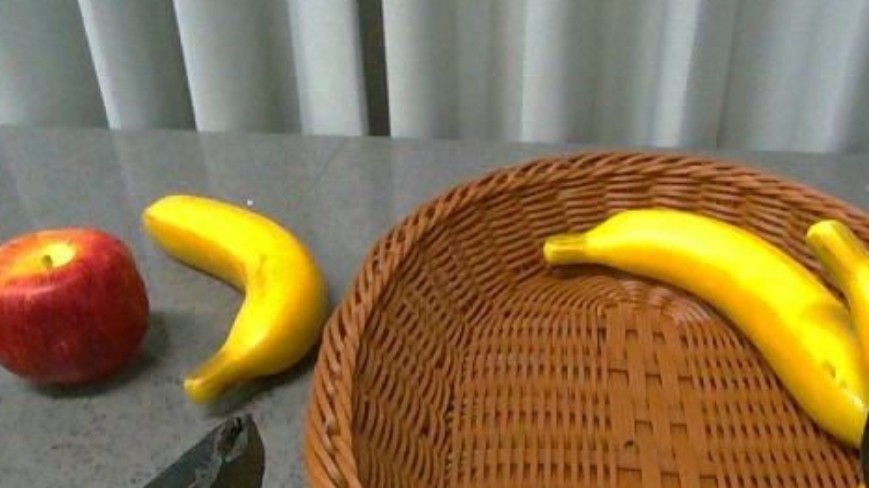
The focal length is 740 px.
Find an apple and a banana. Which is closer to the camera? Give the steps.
Apple: at (62, 310), depth ~ 31.8 cm
Banana: at (224, 241), depth ~ 39.8 cm
Depths: 31.8 < 39.8
Closer to the camera: apple
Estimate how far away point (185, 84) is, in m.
0.659
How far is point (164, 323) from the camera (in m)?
0.391
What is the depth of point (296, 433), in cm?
32.1
